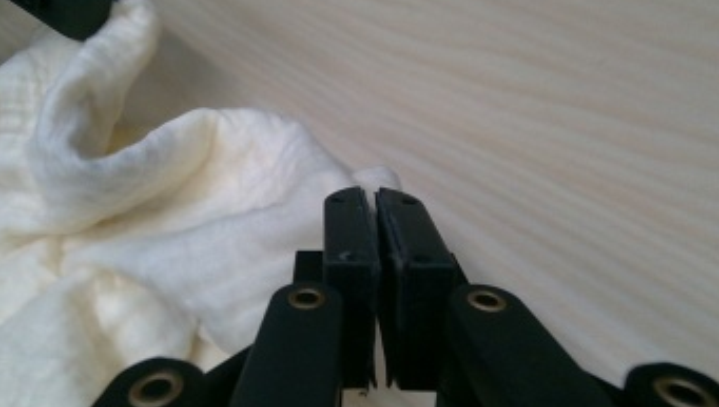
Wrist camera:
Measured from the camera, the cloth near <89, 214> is 0.14 m away.
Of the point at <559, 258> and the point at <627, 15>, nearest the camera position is the point at <559, 258>.
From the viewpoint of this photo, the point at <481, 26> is 0.22 m away.
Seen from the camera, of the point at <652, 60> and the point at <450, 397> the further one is the point at <652, 60>.
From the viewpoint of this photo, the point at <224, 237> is 0.12 m away.
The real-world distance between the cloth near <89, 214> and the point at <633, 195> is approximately 0.18 m.
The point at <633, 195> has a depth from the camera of 0.17 m.
